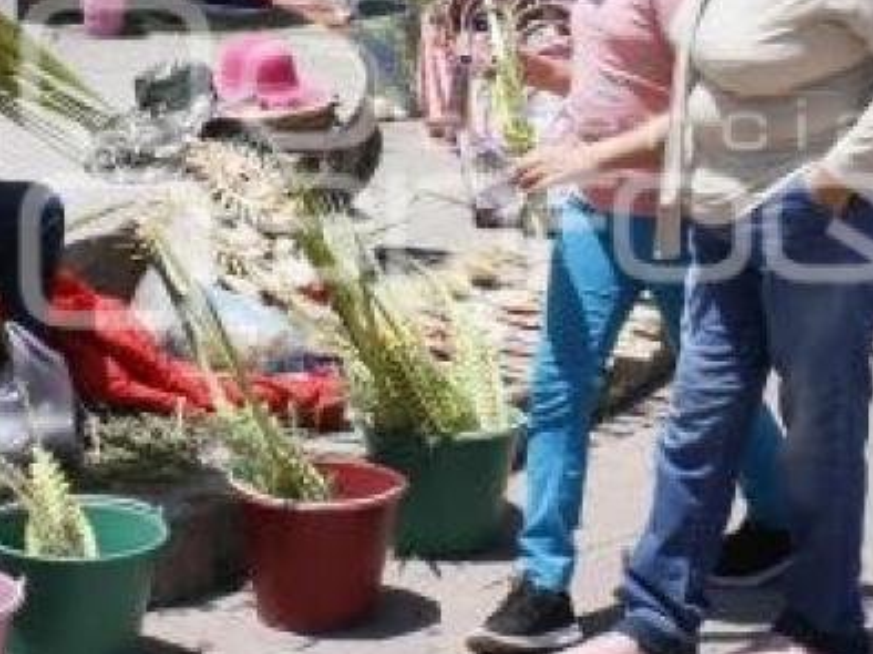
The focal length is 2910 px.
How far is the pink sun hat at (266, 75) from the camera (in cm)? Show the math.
Edge pixels: (215, 90), (332, 98)
Real span ≈ 33.3 cm
Span in the image = √((332 − 215)² + (98 − 90)²) = 117 px
Depth = focal length × real span ÷ span in the image = 2910 × 33.3 ÷ 117 = 828.2 cm
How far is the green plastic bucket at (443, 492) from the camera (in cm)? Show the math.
Edge pixels: (365, 440), (521, 440)
Real span ≈ 32.6 cm
Span in the image = 521 − 365 = 156 px
Depth = focal length × real span ÷ span in the image = 2910 × 32.6 ÷ 156 = 608.1 cm
